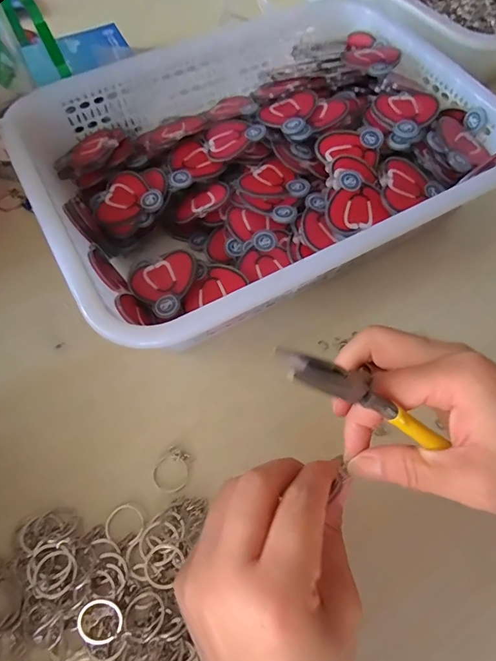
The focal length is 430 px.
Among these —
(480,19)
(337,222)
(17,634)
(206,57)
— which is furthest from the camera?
(480,19)

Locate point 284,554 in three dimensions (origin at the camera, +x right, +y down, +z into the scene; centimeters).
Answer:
(1.3, 8.1, 15.6)

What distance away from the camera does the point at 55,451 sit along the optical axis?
302 millimetres

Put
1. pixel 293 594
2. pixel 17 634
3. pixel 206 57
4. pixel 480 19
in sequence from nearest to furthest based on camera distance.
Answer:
pixel 293 594 → pixel 17 634 → pixel 206 57 → pixel 480 19

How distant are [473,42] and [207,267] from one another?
331mm

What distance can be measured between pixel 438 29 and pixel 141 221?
0.335m

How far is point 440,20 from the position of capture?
0.408 metres

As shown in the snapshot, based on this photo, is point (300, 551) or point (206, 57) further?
point (206, 57)

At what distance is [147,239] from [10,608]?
0.284 m

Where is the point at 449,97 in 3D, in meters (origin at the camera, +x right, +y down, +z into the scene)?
(0.174, -0.201, 0.376)

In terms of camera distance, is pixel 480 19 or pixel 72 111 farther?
pixel 480 19

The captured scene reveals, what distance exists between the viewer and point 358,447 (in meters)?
0.199

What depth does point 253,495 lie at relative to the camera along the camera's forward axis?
171 millimetres

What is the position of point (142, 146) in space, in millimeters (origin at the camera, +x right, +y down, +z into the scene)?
(-95, -166, 396)

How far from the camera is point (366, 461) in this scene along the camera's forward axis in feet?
0.648

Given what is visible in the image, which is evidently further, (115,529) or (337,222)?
(337,222)

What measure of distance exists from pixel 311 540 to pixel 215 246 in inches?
10.08

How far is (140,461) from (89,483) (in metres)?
0.037

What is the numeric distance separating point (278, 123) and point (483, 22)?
26.6cm

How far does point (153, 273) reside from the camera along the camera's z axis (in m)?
0.333

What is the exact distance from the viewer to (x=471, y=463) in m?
0.177

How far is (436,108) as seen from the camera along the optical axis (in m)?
0.351

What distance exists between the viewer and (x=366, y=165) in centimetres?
33.9
